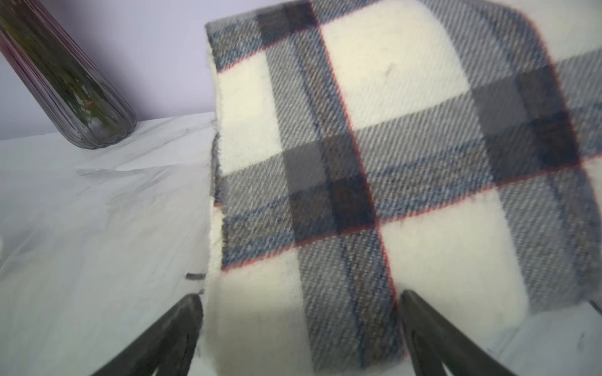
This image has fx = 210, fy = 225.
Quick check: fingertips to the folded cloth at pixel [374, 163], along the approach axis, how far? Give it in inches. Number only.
1.7
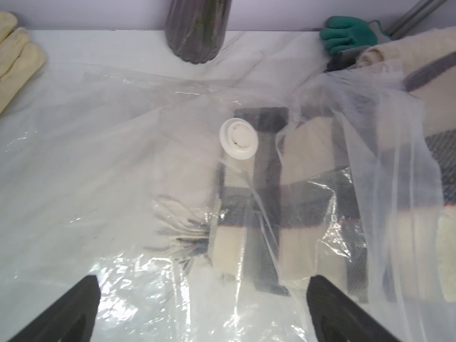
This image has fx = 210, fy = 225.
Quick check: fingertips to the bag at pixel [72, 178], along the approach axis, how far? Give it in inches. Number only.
6.9
